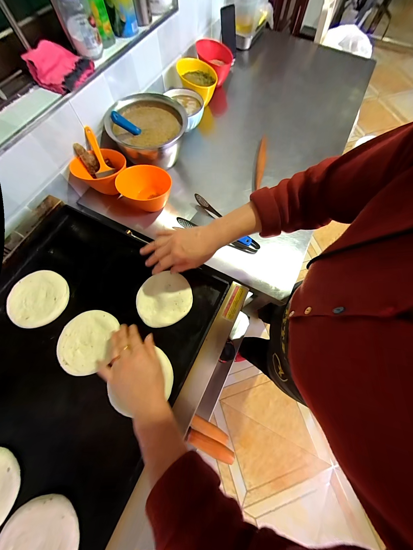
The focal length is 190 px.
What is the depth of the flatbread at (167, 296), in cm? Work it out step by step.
Edge pixels: (164, 271), (164, 327)
True size ≈ 13.0 cm
Size in the image = 327 - 271 = 56 px
Distance = focal length * true size / size in the image = 190 * 13.0 / 56 = 44.1 cm
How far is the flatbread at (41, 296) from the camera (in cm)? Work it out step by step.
Edge pixels: (6, 299), (69, 299)
True size ≈ 14.2 cm
Size in the image = 69 - 6 = 63 px
Distance = focal length * true size / size in the image = 190 * 14.2 / 63 = 42.8 cm
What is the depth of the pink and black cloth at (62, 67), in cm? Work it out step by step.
Edge pixels: (24, 53), (83, 83)
True size ≈ 17.8 cm
Size in the image = sqrt((83 - 24)^2 + (83 - 53)^2) = 66 px
Distance = focal length * true size / size in the image = 190 * 17.8 / 66 = 51.2 cm
